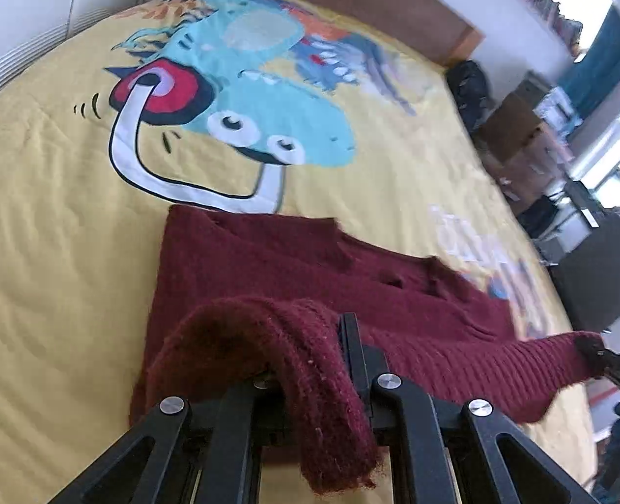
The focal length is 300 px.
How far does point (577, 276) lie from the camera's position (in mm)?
888

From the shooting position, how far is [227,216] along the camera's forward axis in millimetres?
303

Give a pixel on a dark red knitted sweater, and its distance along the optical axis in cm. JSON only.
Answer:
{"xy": [272, 271], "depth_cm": 28.8}

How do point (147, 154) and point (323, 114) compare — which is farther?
point (323, 114)

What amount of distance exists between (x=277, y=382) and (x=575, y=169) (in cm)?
231.7

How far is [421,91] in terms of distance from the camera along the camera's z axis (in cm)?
106.1

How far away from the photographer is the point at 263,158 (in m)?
0.40

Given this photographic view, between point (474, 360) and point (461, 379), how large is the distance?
0.66 inches

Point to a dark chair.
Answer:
(602, 271)

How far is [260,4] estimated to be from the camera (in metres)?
0.86

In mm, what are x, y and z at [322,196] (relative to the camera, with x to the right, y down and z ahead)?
(17, -77, 413)

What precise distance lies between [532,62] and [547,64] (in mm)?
141

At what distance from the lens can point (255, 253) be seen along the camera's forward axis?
290 mm

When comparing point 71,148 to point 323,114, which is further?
point 323,114

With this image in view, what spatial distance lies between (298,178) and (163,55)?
0.40m

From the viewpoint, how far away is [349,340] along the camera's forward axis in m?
0.10

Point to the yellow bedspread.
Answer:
(27, 232)

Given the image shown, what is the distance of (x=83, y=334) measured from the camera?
18.8 centimetres

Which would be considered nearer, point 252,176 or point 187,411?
point 187,411

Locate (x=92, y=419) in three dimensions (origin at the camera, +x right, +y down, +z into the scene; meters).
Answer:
(-0.165, 0.127, 0.156)
